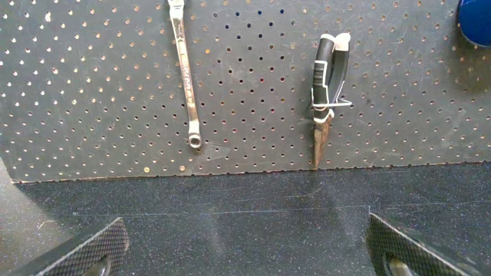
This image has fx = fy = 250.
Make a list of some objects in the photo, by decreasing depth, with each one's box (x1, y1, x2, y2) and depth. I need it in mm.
- black pegboard: [0, 0, 491, 182]; 319 mm
- black pruning shears: [311, 33, 352, 169]; 291 mm
- silver metal wrench: [168, 0, 202, 149]; 287 mm

